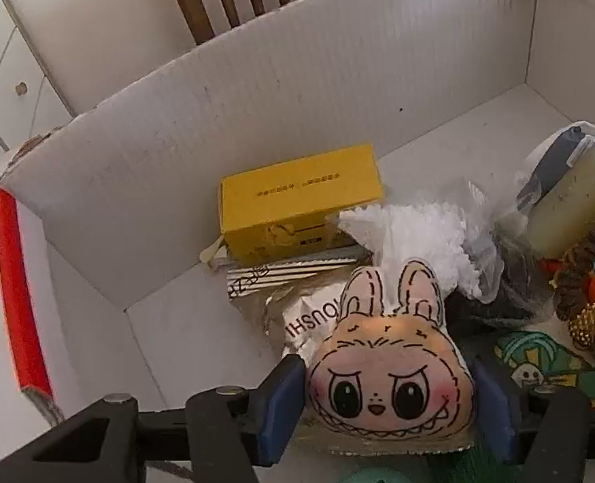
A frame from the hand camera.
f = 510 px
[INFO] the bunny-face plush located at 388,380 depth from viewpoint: 13.2 centimetres
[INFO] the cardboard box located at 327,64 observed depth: 21.5 centimetres
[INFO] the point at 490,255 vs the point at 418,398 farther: the point at 490,255
